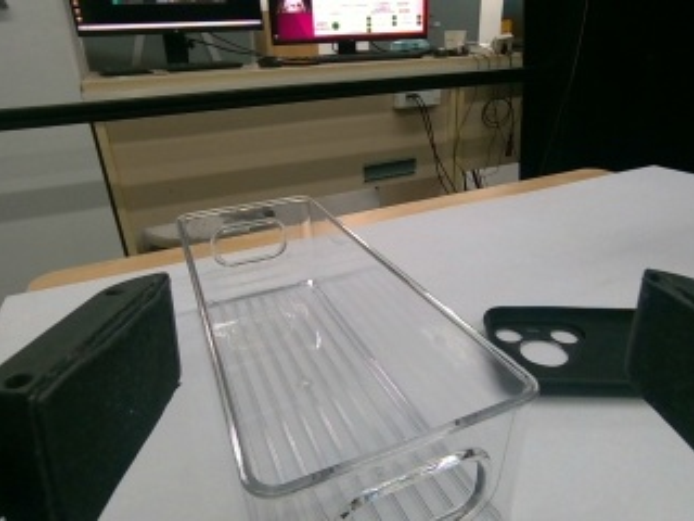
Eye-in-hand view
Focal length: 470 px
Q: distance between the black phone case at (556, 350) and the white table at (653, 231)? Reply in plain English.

Roughly 9.9 in.

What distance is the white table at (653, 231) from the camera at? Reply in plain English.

I'd say 18.0 in.

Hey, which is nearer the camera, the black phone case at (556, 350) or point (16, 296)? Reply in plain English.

The black phone case at (556, 350) is closer to the camera.

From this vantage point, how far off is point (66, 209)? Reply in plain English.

It's 50.5 in away.

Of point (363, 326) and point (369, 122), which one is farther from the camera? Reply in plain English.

Point (369, 122).

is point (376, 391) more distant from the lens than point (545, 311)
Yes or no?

no

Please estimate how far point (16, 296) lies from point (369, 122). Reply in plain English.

Close to 52.5 in.

